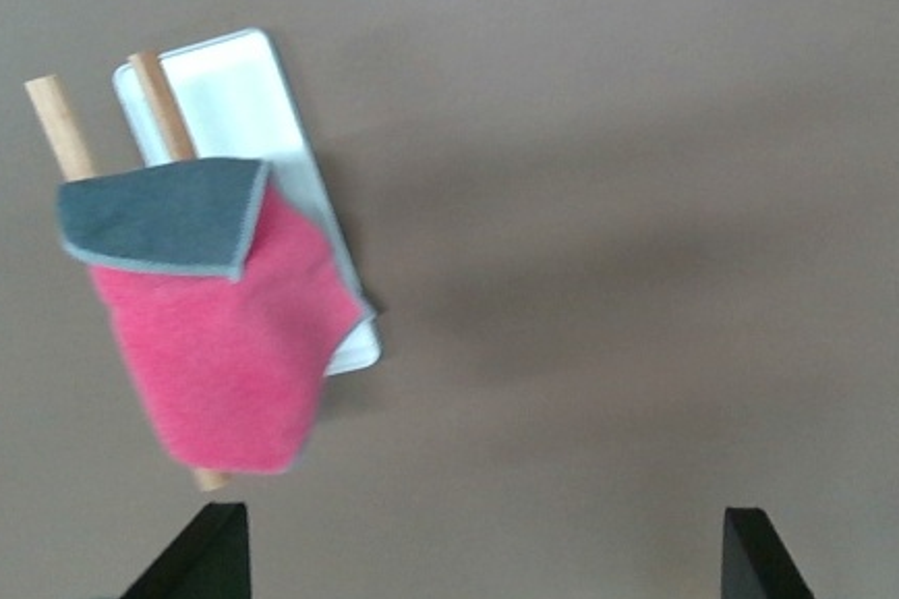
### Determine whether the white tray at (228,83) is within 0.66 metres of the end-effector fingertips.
Yes.

